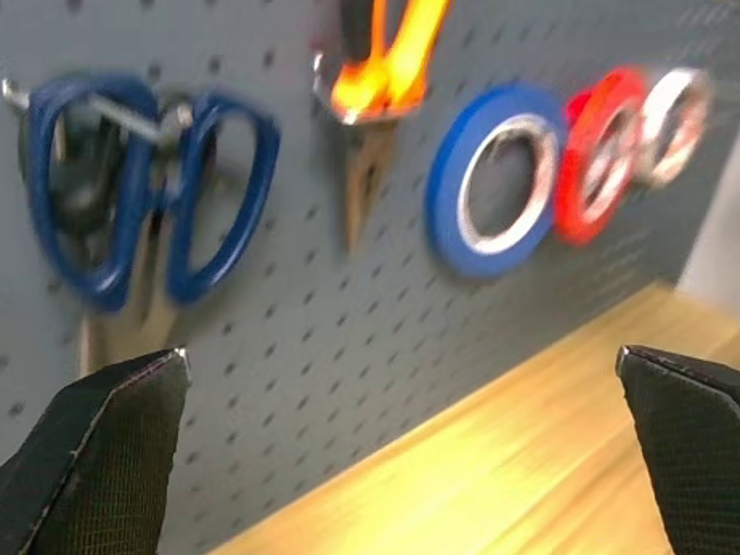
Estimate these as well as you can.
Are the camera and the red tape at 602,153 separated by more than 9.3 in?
yes
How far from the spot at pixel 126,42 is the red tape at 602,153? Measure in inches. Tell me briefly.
The red tape at 602,153 and the spot at pixel 126,42 are 12.1 in apart.
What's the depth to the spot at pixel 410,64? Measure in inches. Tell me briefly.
The camera is separated from the spot at pixel 410,64 by 10.1 in.
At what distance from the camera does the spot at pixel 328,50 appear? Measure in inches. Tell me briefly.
From where the picture was taken, the spot at pixel 328,50 is about 10.3 in away.
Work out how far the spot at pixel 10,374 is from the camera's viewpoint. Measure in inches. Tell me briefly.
The spot at pixel 10,374 has a depth from the camera of 9.2 in.
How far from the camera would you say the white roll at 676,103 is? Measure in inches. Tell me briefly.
The white roll at 676,103 lies at roughly 18.4 in from the camera.
